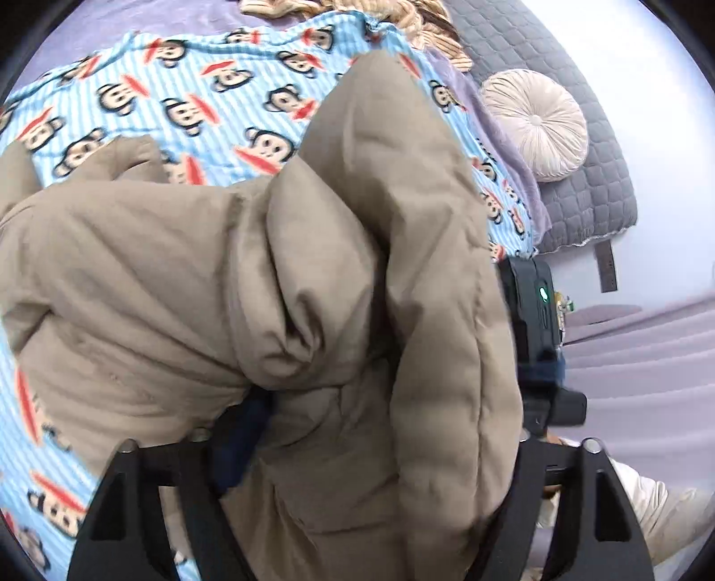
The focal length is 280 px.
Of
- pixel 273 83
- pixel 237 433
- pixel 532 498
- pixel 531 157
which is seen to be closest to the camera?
pixel 532 498

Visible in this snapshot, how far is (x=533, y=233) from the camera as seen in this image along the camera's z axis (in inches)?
25.55

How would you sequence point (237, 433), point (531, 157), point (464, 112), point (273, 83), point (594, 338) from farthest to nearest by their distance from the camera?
point (594, 338)
point (531, 157)
point (464, 112)
point (273, 83)
point (237, 433)

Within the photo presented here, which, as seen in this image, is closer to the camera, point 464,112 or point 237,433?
point 237,433

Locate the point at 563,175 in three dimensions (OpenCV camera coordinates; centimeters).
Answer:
(60.9, -38.7, 58.9)

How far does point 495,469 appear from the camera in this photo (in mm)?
54

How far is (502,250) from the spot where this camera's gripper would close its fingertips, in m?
0.52

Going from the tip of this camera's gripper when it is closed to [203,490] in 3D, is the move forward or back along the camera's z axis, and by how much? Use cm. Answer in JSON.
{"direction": "back", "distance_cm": 8.1}

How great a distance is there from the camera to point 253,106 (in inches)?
10.79

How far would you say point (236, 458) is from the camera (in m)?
0.07

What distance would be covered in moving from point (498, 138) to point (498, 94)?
0.532 ft

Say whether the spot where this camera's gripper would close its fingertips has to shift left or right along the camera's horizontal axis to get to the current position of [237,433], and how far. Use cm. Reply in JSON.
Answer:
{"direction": "left", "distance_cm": 3.9}

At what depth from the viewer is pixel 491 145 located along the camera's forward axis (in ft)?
1.90

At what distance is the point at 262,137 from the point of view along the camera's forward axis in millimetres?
278

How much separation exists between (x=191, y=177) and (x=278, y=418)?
0.25 meters

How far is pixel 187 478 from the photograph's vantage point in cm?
5.1

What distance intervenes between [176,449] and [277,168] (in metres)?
0.30

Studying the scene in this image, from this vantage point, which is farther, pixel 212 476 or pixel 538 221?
pixel 538 221

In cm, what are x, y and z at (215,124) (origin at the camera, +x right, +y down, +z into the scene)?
(-17.2, -21.5, 24.3)

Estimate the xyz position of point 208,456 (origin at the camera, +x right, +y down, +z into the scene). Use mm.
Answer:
(-45, 45, 64)

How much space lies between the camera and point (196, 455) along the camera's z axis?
6.0cm

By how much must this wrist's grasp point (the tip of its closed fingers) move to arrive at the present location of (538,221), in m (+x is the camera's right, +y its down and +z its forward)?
(0.526, -0.284, 0.532)

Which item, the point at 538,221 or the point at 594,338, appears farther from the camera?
the point at 594,338

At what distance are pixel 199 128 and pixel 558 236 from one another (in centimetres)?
101.6

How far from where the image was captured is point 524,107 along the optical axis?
537mm

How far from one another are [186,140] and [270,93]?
152mm

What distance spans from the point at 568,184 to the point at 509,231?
1.250 feet
